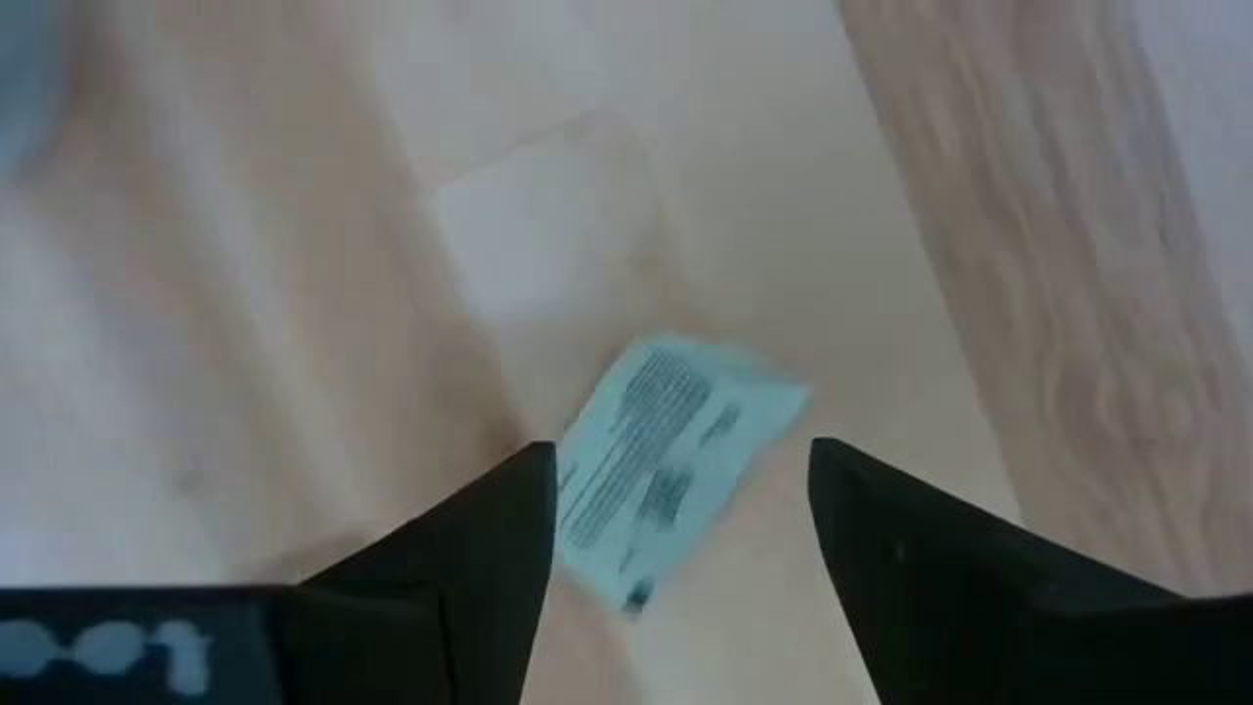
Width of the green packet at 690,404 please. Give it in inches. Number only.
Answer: 1.3
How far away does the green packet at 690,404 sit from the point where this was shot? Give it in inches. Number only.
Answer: 4.9
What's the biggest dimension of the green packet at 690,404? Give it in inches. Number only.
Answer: 2.2
